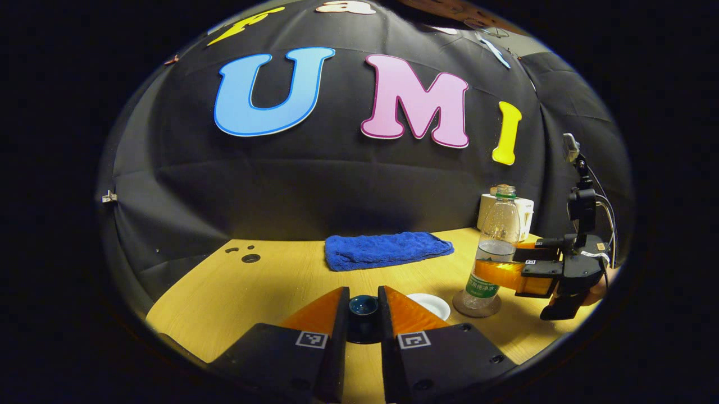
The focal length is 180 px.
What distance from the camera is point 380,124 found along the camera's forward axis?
412 millimetres

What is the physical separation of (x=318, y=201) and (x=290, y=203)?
0.255 ft

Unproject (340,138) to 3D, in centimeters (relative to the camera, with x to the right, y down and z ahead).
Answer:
(-4.9, -18.6, 41.2)

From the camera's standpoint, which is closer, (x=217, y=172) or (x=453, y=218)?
(x=217, y=172)

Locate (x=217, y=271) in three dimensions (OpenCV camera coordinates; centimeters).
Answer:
(-34.5, 18.3, 30.4)

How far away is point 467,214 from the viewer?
1.950 ft

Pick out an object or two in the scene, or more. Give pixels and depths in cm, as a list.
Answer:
- dark blue teacup lid (363, 305): 11.5 cm
- blue towel (387, 249): 46.5 cm

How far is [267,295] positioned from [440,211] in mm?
560

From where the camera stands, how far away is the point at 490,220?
8.11 inches

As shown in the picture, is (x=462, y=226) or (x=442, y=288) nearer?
(x=442, y=288)

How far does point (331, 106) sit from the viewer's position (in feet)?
1.229

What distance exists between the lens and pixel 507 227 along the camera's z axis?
0.179m

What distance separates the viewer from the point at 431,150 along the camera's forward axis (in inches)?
18.40

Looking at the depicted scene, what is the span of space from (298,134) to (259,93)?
0.173 m

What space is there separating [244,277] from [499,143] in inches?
36.04

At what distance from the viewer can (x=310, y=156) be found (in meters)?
0.417

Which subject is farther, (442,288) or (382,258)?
(382,258)

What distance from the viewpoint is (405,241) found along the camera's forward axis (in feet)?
1.719
